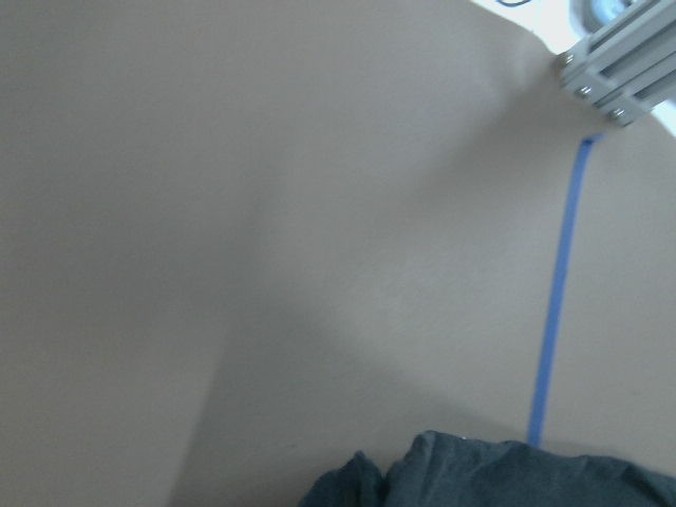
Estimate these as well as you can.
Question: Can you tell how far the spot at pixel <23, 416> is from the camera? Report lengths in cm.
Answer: Approx. 19.6 centimetres

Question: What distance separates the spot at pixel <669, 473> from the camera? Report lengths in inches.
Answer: Approx. 12.1 inches

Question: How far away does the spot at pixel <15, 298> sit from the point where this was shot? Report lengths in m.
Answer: Approx. 0.205 metres

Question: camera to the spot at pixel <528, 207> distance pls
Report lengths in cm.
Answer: Approx. 31.9 centimetres

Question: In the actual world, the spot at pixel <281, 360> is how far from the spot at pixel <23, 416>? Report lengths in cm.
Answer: Approx. 10.8 centimetres

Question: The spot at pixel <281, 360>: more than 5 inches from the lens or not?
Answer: Yes

